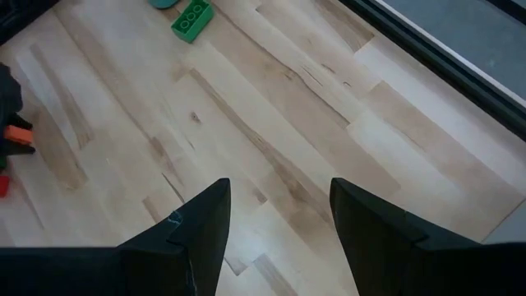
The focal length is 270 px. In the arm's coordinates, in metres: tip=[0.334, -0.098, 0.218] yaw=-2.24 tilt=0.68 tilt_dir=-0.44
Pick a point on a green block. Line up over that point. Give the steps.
Green block: at (189, 25)
Spot straight below the gripper: (304, 215)
Error right in the image ≈ -0.159 m
Error up in the image ≈ 0.276 m
Image right, in the arm's axes = (cos(yaw), sin(yaw)) = (cos(-2.24), sin(-2.24)) = (-0.620, -0.784)
Image up, in the arm's axes = (-sin(yaw), cos(yaw)) = (0.784, -0.620)
Move = error right × image right + error up × image up = -0.159 × (-0.620, -0.784) + 0.276 × (0.784, -0.620) = (0.315, -0.046) m
Goal = tip + move = (0.334, -0.098) + (0.315, -0.046) = (0.649, -0.144) m
Distance to move = √(0.315² + (-0.046)²) = 0.318 m
Lined up to begin with (within 0.02 m)? 0.318 ≥ 0.02, so no
